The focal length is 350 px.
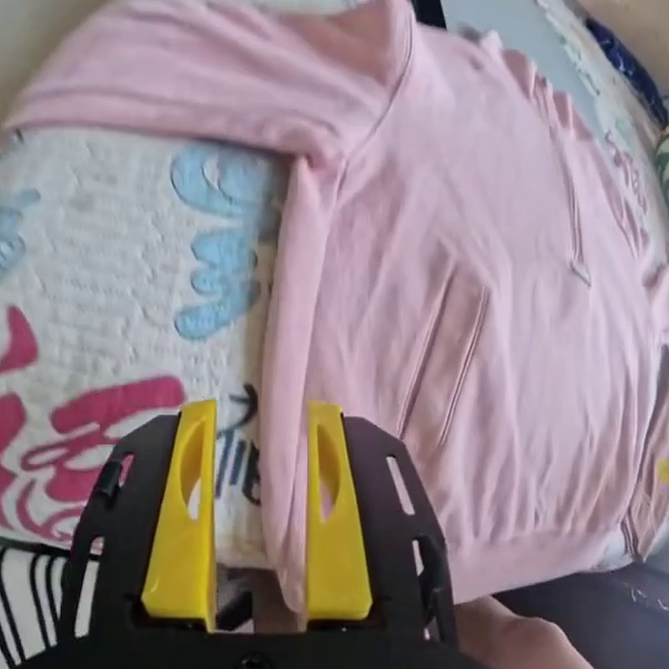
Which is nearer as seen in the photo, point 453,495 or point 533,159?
point 453,495

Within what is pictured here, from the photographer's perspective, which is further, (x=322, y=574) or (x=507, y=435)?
(x=507, y=435)

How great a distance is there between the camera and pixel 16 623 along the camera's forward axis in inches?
6.66

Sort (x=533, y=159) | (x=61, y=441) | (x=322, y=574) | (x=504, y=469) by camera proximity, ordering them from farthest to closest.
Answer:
(x=533, y=159) > (x=504, y=469) > (x=61, y=441) > (x=322, y=574)

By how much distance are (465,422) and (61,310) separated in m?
0.35

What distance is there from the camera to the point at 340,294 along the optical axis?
282 mm

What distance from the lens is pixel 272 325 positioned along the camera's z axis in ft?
0.83

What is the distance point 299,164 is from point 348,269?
3.85 inches

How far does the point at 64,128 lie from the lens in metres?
0.21

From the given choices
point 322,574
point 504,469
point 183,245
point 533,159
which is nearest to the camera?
point 322,574

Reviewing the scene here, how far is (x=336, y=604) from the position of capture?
5.5cm

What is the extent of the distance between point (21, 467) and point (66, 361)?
0.280 ft

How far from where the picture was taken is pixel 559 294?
394 mm

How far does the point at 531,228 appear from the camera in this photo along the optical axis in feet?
1.28

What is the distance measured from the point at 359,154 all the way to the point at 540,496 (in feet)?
1.36

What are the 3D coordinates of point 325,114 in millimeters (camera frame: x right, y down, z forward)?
(0, -198, 284)

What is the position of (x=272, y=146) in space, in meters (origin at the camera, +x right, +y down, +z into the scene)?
(-0.045, -0.158, 0.267)

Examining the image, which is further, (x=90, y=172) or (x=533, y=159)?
(x=533, y=159)

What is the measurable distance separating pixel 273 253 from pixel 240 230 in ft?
0.11

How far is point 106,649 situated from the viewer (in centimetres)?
3.2

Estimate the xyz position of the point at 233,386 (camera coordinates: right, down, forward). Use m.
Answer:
(-0.073, 0.038, 0.245)

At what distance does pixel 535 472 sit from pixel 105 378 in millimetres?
436

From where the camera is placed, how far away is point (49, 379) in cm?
18.0
